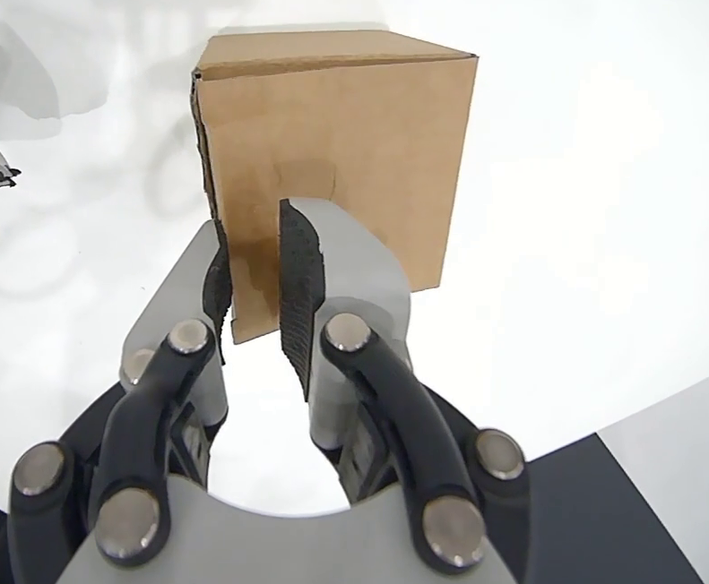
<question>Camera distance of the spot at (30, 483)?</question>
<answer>~2.5 in</answer>
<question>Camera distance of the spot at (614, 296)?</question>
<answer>~12.3 in</answer>
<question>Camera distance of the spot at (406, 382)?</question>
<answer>~3.3 in</answer>
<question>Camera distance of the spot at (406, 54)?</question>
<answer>~4.2 in</answer>
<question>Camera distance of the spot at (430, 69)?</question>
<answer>~4.3 in</answer>
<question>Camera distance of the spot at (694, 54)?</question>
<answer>~8.6 in</answer>
